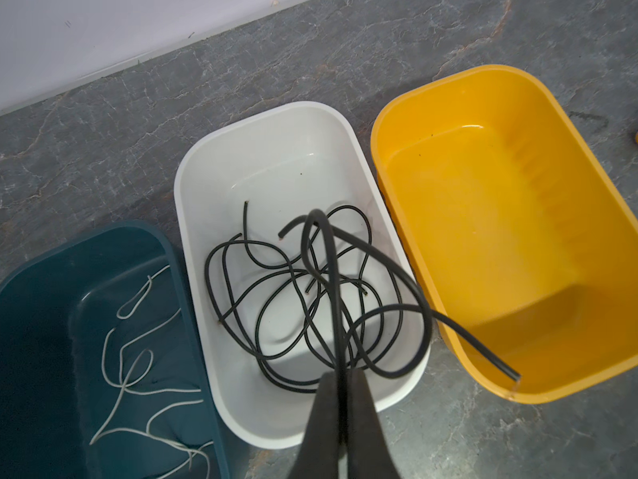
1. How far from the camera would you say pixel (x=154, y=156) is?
13.2 in
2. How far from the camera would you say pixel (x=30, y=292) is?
10.1 in
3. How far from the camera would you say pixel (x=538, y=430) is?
8.6 in
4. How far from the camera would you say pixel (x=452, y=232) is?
10.3 in
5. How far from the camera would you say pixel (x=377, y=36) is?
13.2 in
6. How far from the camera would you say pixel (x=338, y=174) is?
11.3 in
